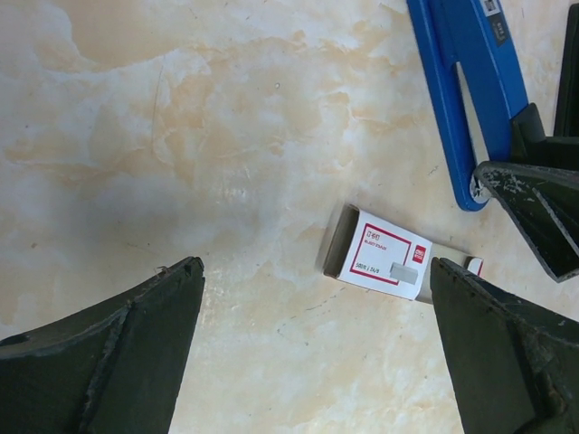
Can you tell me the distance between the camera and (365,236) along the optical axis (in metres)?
0.201

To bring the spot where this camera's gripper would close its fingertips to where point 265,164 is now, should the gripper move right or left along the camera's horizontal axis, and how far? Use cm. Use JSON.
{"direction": "left", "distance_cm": 2.1}

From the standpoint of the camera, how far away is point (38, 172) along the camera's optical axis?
13.7 cm

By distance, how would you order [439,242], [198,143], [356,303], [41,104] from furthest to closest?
[439,242] > [356,303] > [198,143] > [41,104]

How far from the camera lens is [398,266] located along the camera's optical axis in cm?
22.1

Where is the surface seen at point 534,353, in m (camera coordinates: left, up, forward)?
(-0.049, -0.028, 0.075)

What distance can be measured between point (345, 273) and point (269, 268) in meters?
0.039

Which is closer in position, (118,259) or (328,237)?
(118,259)

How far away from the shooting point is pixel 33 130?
5.30 inches

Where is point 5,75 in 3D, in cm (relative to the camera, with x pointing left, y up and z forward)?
(9.0, 4.5, 12.9)

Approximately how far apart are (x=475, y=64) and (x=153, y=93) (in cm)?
17.0

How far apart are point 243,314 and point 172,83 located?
106 millimetres

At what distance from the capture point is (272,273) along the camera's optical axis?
7.58 inches

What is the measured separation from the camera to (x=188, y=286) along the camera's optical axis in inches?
5.30

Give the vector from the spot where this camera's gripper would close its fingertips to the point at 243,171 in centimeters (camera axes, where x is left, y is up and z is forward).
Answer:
(3.0, 4.0, 2.7)

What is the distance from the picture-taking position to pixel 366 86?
20.6 cm

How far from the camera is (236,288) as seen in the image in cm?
18.3

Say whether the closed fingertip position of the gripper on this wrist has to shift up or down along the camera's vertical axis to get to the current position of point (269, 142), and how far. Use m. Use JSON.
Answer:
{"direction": "up", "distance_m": 0.054}

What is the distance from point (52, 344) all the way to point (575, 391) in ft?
0.302

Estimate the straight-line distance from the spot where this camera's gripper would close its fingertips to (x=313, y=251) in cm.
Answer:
5.5

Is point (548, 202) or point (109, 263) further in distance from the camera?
point (548, 202)

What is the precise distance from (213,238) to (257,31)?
0.092 metres

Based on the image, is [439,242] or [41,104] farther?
[439,242]

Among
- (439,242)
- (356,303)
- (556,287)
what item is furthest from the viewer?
(556,287)

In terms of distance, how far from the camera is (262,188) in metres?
0.183

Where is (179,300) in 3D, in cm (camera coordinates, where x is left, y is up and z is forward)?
(3.4, -2.6, 12.6)

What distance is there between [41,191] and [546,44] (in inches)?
13.94
